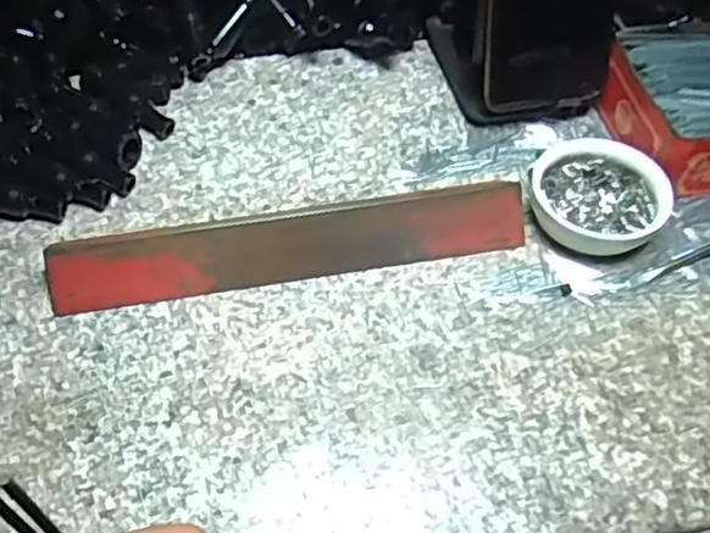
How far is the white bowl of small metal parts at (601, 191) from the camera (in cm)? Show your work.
Opposite edges: (527, 196), (674, 196)
Actual size ≈ 8.3 cm
Size in the image = 674 - 527 = 147 px
Focal length ≈ 760 px
Depth = focal length × actual size / size in the image = 760 × 8.3 / 147 = 42.9 cm
